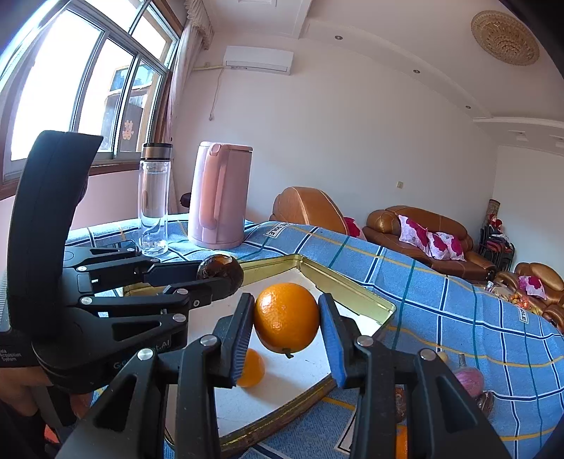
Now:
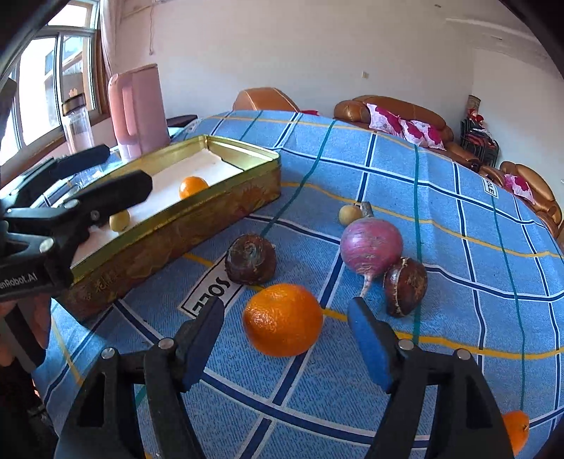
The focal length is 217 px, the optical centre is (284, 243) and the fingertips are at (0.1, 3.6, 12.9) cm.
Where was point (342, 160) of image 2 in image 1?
[422, 303]
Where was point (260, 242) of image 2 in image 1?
[403, 392]
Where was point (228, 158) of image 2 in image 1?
[324, 288]
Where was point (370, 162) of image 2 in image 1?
[443, 306]
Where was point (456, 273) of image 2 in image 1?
[501, 392]
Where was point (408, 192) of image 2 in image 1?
[468, 332]
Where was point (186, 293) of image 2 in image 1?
[340, 434]
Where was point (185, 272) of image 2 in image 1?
[332, 416]
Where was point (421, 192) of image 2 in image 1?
[477, 331]
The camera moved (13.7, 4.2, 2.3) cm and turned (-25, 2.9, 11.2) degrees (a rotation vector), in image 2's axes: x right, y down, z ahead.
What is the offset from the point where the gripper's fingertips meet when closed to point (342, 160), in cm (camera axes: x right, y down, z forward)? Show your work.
In image 1: (422, 303)
Lens distortion: too large to triangulate
Depth by eye ≈ 30.2 cm
Right of the camera ≈ 8.7 cm
Down from the camera ≈ -12.4 cm
Offset = (right, down, depth) − fingertips = (8.7, -12.4, 30.2) − (0.1, 3.6, 12.9) = (8.6, -16.0, 17.3) cm
Is that point where the fingertips would close? no
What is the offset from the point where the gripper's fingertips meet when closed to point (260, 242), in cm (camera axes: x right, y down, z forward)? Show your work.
In image 1: (403, 392)
Lens distortion: too large to triangulate
Depth by eye ≈ 16.3 cm
Right of the camera = (x − centre x) × depth / focal length = (260 − 284) × 16.3 / 217 = -1.8 cm
Down from the camera = (y − centre y) × depth / focal length = (242 − 243) × 16.3 / 217 = -0.1 cm
Offset = (right, down, depth) − fingertips = (-1.8, -0.1, 16.3) − (0.1, 3.6, 12.9) = (-1.9, -3.7, 3.4) cm
Is that point where the fingertips would close? no
